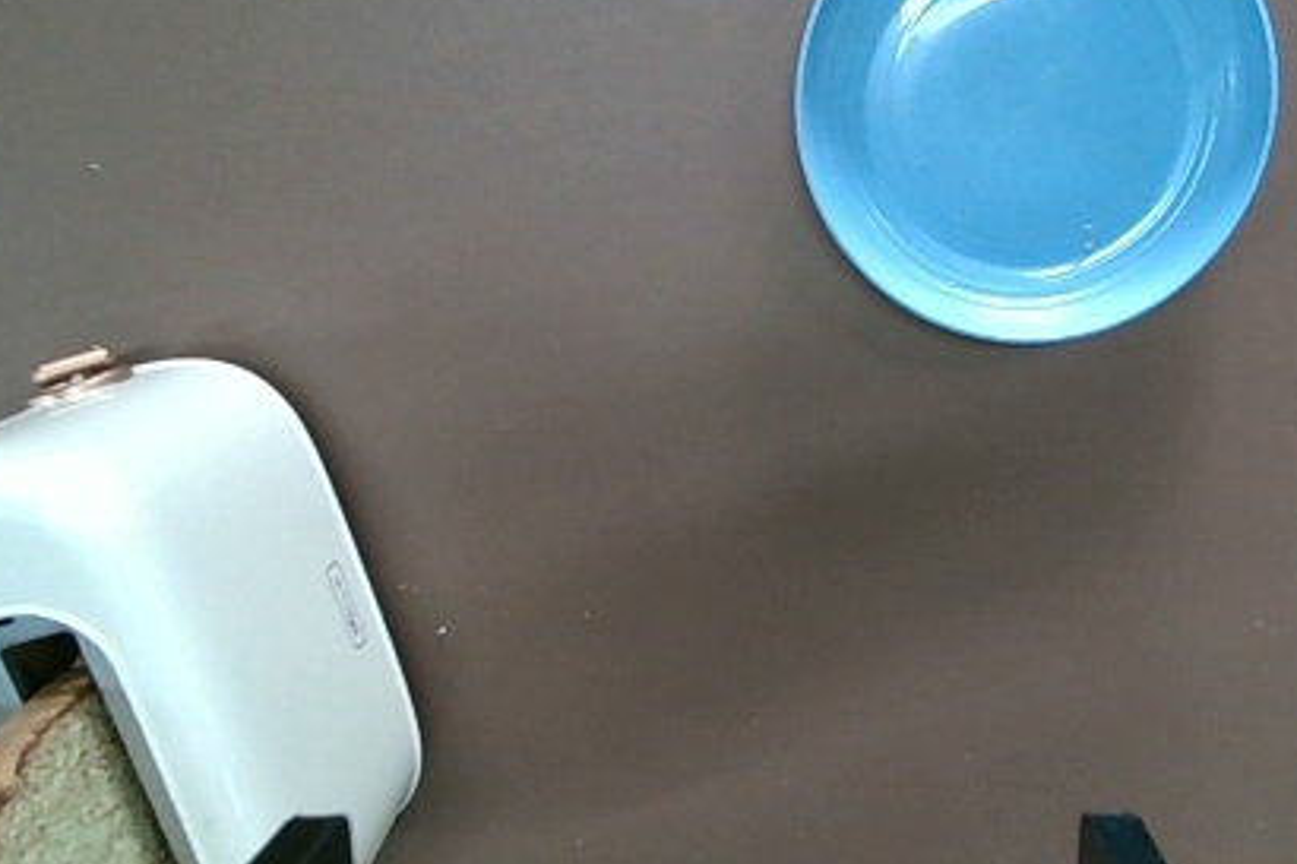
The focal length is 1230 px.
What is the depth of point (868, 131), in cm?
51.4
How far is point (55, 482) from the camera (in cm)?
38.2
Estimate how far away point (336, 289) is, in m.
0.525
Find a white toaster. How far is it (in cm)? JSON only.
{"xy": [191, 552], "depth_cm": 41.0}
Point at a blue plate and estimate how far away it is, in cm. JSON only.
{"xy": [1039, 93], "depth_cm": 51.6}
